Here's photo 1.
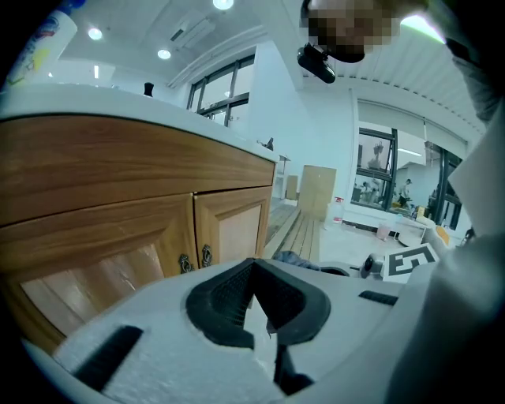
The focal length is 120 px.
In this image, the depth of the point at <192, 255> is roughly 0.15m.
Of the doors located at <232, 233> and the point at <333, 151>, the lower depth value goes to the doors located at <232, 233>.
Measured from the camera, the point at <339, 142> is 1.77m away.
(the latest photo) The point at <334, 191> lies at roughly 1.95m from the camera.
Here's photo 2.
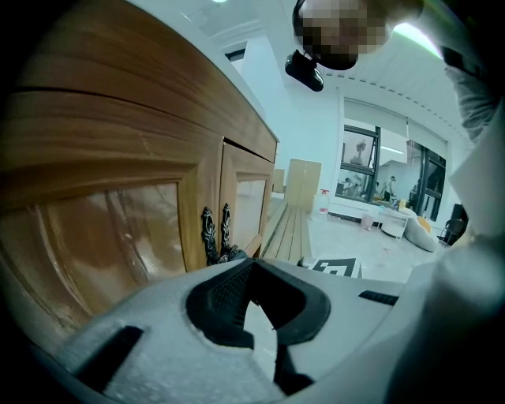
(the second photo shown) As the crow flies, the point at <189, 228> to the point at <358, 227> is 2.59m.
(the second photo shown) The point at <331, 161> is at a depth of 1.97m.
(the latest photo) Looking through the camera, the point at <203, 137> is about 0.10m away.
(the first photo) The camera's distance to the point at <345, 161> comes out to 1.77m.
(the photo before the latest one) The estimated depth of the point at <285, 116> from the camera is 2.14m.
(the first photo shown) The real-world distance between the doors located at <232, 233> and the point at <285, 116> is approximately 2.74m.
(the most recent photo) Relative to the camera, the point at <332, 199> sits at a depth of 2.09m.
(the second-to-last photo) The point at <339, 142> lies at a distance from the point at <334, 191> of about 0.93m.
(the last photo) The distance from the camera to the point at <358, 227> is 1.69m.
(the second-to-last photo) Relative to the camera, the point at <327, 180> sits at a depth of 1.95m.
